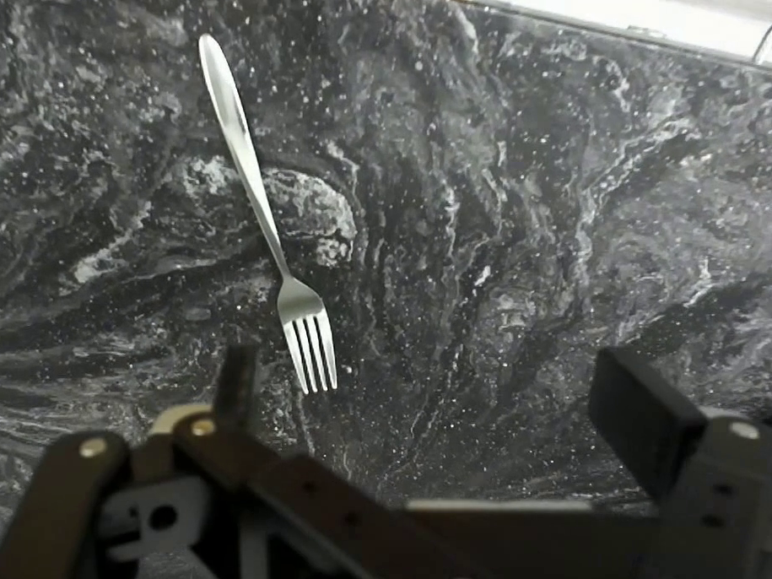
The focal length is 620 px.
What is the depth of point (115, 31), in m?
0.277
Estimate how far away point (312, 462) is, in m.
0.097
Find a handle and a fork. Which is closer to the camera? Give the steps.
Handle: pixel (216, 68), depth ≈ 28.1 cm
Fork: pixel (302, 311), depth ≈ 35.3 cm
Comparison: 28.1 < 35.3
Closer: handle
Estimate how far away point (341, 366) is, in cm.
37.9
